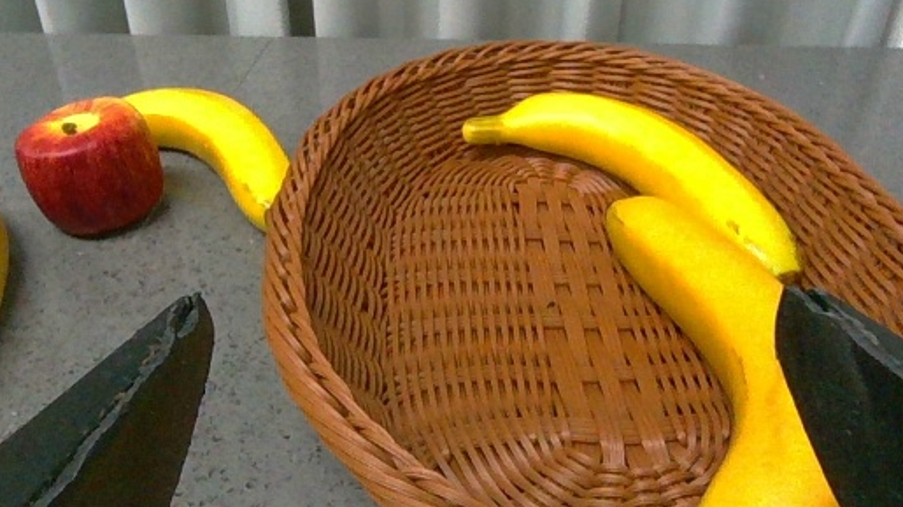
Q1. am i left of the yellow banana seen at (632, 142)
Answer in JSON.
A1. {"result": true}

Q2. What is the forward (approach-axis) distance from the jaw tips to the yellow banana seen at (632, 142)? Report lengths in millimeters. Roughly is fine. Answer in JSON.
A2. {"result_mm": 253}

Q3. The basket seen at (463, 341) within 330 millimetres of the fingers' ends? Answer in JSON.
A3. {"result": true}

